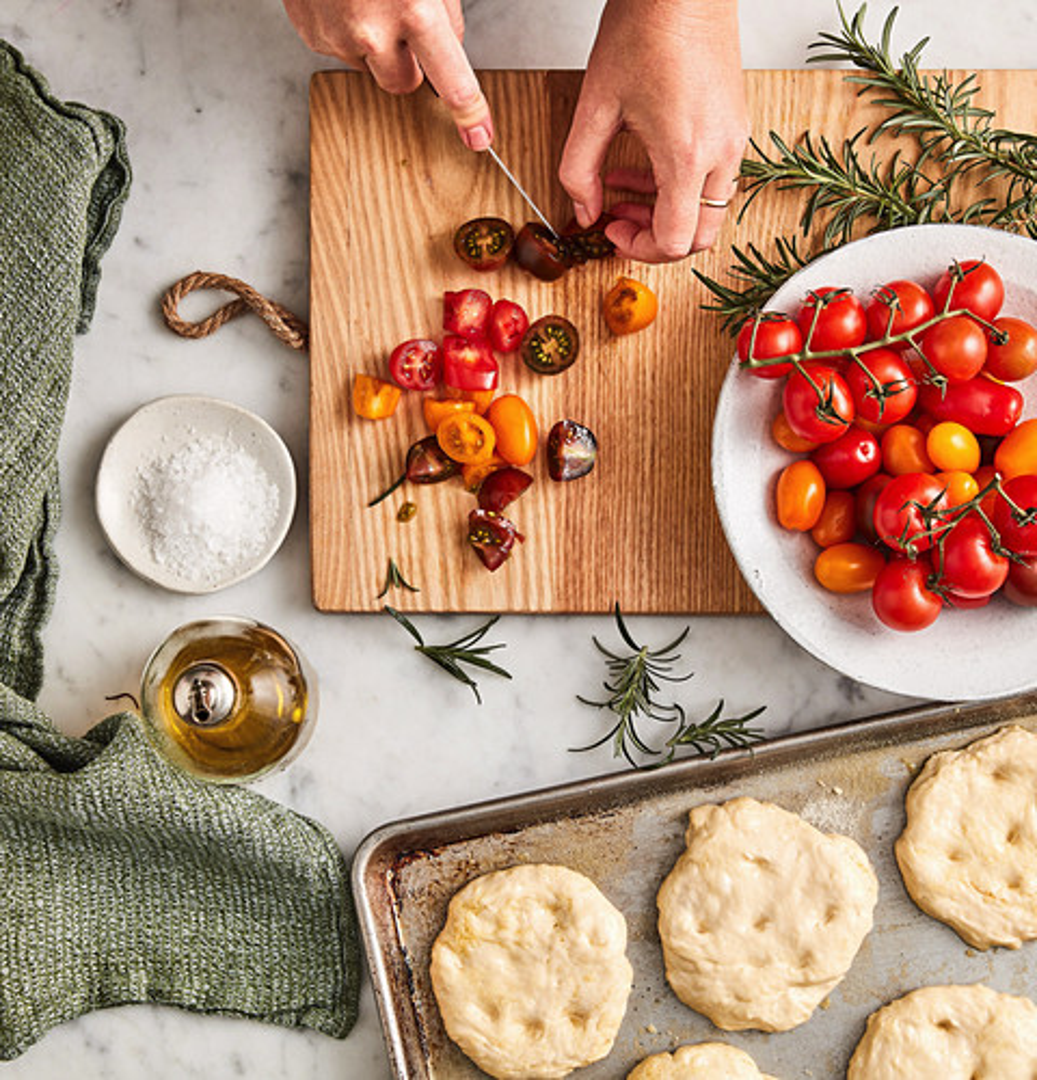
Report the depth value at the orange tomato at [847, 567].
Around 73.9 centimetres.
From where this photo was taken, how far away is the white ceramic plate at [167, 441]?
79.3 centimetres.
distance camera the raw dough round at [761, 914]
I'd estimate 77.6 centimetres.
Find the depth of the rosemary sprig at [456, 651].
78.5 centimetres from the camera.
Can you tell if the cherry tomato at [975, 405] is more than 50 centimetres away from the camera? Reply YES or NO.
YES.
